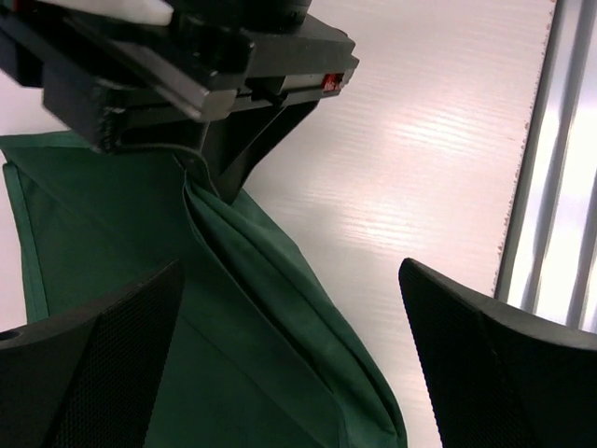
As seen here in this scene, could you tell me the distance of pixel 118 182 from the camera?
0.240 metres

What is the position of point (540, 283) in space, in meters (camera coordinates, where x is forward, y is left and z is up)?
(0.230, -0.153, -0.036)

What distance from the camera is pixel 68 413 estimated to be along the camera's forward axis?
76 mm

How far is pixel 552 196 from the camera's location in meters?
0.231

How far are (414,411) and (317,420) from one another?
6.3 centimetres

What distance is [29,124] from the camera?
0.248 metres

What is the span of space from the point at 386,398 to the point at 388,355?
29 millimetres

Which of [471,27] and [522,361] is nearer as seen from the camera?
[522,361]

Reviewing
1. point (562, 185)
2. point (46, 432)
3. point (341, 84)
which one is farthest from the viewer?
point (562, 185)

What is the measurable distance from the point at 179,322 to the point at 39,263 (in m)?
0.105

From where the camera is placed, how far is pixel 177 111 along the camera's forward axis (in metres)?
0.088

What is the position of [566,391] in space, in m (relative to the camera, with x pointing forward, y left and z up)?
(0.061, -0.045, -0.028)

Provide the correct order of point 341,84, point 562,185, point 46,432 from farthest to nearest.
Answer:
point 562,185, point 341,84, point 46,432

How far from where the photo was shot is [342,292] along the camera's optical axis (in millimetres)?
237

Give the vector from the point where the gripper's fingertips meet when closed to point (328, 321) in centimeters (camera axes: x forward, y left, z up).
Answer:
(6.1, -2.0, -3.6)

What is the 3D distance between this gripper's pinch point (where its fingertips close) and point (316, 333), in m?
0.076

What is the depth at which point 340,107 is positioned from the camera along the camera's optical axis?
0.783 ft

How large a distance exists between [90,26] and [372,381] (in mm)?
209

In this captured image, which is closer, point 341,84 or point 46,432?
point 46,432

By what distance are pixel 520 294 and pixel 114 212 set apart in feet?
0.882

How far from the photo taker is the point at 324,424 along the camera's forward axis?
8.94 inches

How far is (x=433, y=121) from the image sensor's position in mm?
236

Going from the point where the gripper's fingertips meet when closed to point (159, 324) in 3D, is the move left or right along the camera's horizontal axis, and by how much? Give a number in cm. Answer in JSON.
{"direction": "left", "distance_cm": 4.5}

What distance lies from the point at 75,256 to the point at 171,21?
0.224 meters

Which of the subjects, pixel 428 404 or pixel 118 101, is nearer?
pixel 118 101

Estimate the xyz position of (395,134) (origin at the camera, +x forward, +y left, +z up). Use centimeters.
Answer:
(23.7, -6.3, 5.9)

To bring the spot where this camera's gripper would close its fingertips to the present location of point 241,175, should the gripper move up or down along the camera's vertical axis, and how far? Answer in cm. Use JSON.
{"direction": "up", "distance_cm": 4.3}
